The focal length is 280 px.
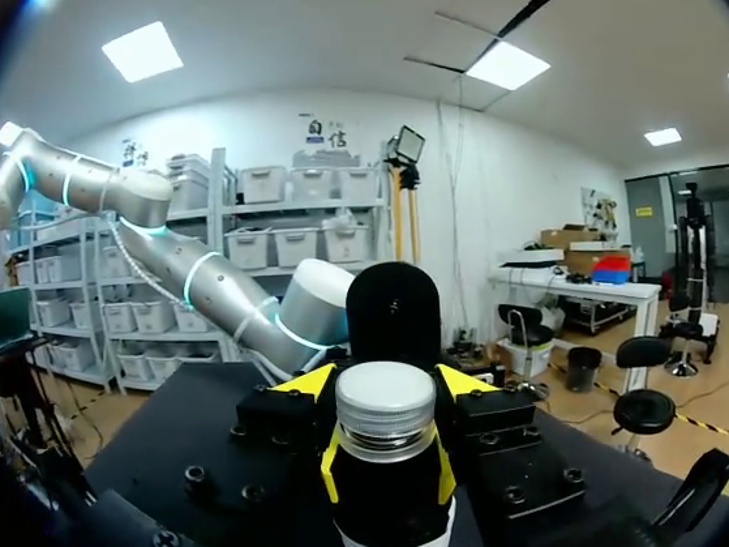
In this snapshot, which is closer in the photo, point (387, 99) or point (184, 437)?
point (184, 437)

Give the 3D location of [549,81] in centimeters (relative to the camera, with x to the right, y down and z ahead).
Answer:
(160.0, -174.2, 157.9)

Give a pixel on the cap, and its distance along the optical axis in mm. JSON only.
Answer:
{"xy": [386, 405], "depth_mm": 83}

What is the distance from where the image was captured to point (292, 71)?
172.3 centimetres

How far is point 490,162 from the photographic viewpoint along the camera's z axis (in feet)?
7.82

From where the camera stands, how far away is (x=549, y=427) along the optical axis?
278 mm

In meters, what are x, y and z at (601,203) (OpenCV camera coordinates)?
(3.340, -1.029, 2.724)

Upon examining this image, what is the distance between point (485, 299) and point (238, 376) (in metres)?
2.40

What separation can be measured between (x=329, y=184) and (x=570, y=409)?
6.895 feet

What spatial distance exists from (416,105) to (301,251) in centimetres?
177.5

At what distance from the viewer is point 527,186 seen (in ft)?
8.13

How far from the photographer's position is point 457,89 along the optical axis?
2012mm

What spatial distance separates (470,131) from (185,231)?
2.66 meters

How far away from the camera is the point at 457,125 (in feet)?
7.55

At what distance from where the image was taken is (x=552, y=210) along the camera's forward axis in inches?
100.60

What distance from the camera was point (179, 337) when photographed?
1.55m

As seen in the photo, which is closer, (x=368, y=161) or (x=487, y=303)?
(x=368, y=161)

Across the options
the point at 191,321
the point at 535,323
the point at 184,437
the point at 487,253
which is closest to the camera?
the point at 184,437
